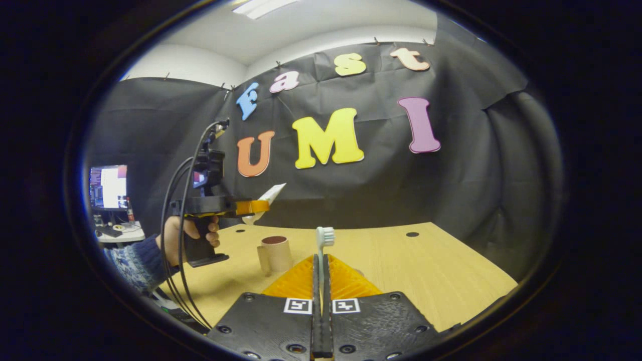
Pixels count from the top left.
Determine whether point (248, 229) is located at a distance greater than 0.3 m from the camera. True or false? -> True.
farther from camera: the pinkish cylindrical cup near (275, 252) or the pale-green plastic toothbrush near (324, 239)? -> pinkish cylindrical cup
What's the range from the camera to point (428, 88)? (in m) Number only. -> 0.518
Distance between the pinkish cylindrical cup near (275, 252) and the pale-green plastic toothbrush near (324, 239) please
(in m) Number only. -> 0.259
Tell me whether point (429, 202) is closer to the camera than point (315, 154). True or false? -> True.
Which is farther from the spot the photo was taken from, point (421, 274) or point (418, 79)? -> point (418, 79)
What is the direct line distance between point (221, 290) and point (248, 229)? (in m) Number only. -> 0.593
Depth estimate for point (221, 290), please. (in m) Number only. -> 0.225
